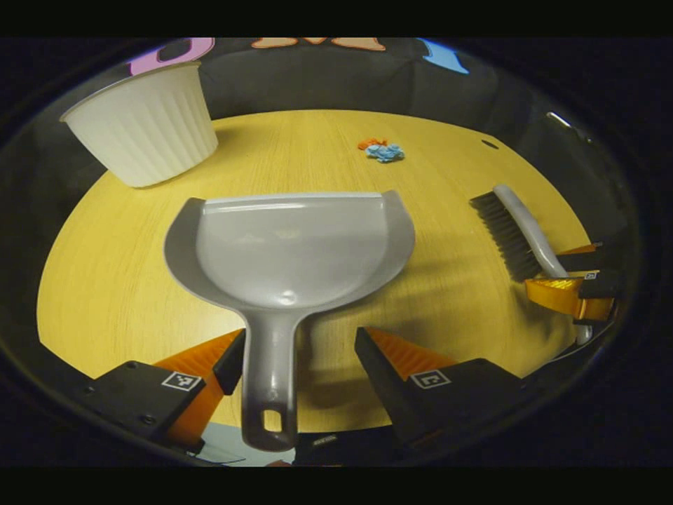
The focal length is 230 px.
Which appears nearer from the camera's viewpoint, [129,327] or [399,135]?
[129,327]

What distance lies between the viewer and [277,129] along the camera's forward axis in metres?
0.335

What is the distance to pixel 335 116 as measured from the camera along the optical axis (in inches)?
15.18

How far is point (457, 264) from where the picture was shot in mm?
195

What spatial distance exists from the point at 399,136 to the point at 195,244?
37.9 centimetres

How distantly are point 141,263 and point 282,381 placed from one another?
0.204 metres

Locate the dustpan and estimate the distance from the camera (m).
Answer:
(290, 245), 0.189 m

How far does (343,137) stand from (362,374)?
0.364 m

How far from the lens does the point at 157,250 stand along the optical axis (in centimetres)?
18.0

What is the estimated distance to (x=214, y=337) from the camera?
140mm

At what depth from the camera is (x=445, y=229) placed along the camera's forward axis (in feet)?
0.718

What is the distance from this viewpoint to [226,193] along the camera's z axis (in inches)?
9.09

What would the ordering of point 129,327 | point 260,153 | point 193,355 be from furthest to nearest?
1. point 260,153
2. point 129,327
3. point 193,355

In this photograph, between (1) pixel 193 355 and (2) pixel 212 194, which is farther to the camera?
(2) pixel 212 194

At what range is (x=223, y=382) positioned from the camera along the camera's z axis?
8.1 centimetres

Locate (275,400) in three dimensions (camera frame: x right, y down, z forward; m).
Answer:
(-0.029, 0.090, 0.091)

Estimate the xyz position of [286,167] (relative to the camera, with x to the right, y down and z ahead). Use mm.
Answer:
(-62, -126, 263)

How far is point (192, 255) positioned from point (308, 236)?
0.107 metres
